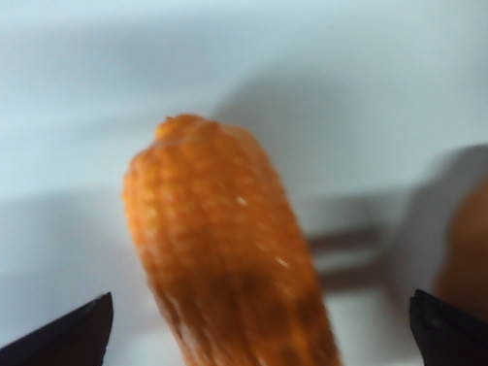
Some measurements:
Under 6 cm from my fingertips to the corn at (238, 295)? Yes
